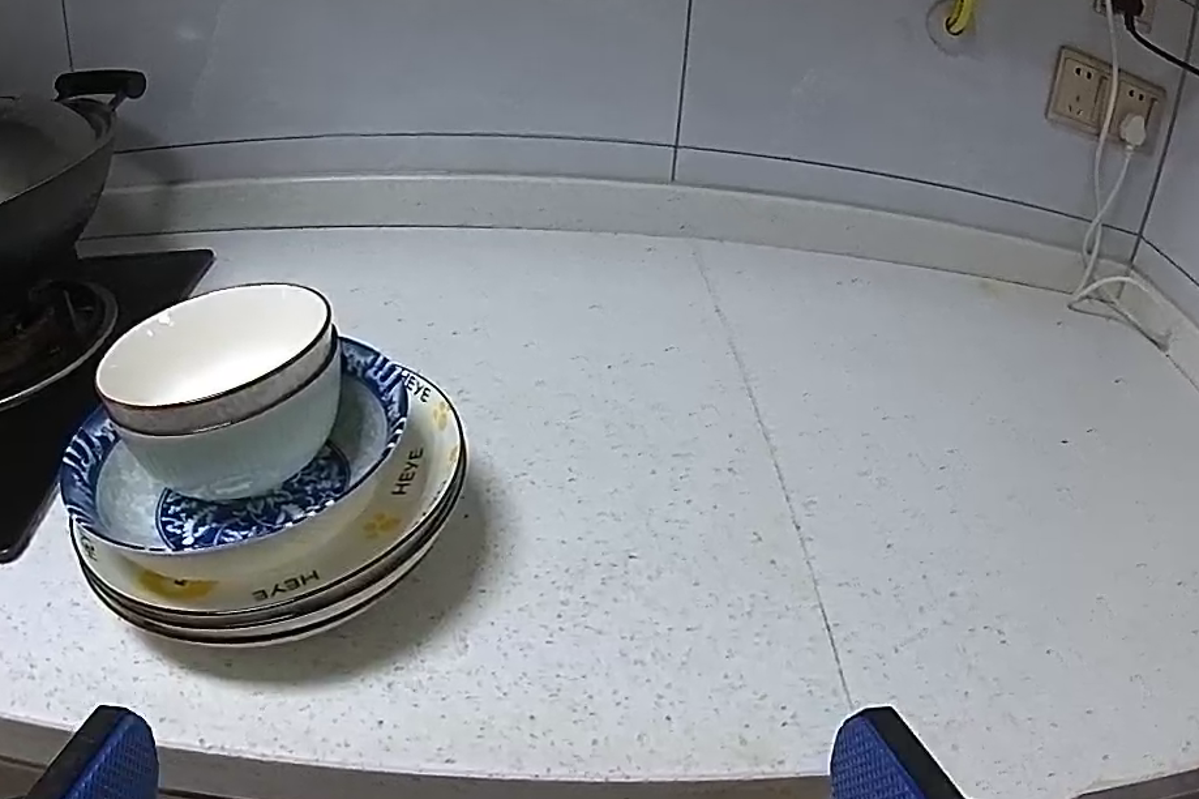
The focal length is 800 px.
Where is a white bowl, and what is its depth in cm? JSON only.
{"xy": [230, 462], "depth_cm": 33.6}
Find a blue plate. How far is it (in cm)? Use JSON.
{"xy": [106, 486], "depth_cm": 36.5}
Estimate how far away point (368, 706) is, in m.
0.341
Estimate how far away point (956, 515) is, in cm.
43.9
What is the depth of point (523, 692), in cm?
34.8
